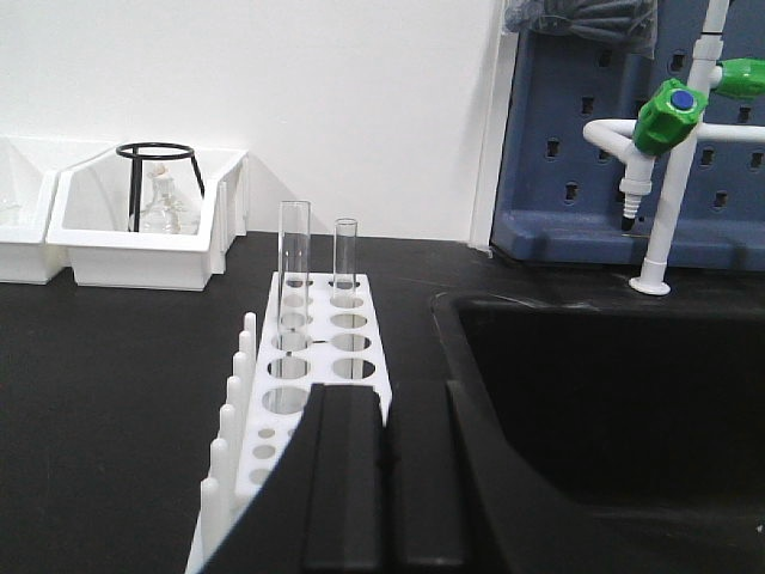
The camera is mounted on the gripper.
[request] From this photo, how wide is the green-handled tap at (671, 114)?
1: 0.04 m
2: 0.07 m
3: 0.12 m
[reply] 1
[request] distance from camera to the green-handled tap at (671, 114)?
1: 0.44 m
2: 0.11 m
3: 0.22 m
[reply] 1
